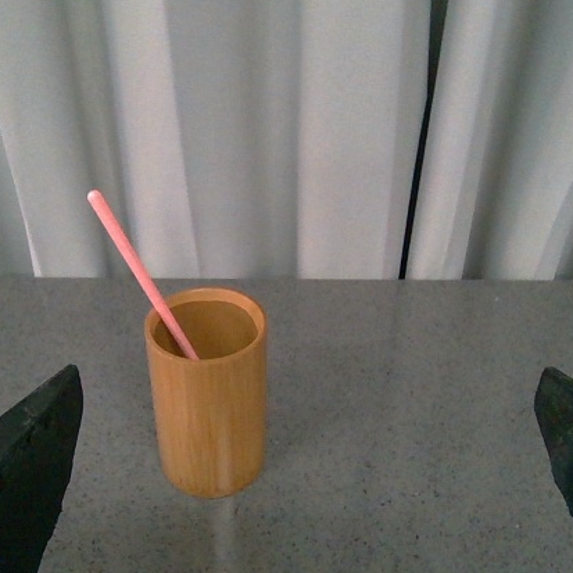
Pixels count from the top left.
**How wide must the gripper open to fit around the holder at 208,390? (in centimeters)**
It's about 7.3 centimeters across.

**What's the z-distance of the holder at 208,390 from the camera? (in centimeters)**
Depth: 33.5 centimeters.

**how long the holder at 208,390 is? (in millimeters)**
That's around 146 millimeters.

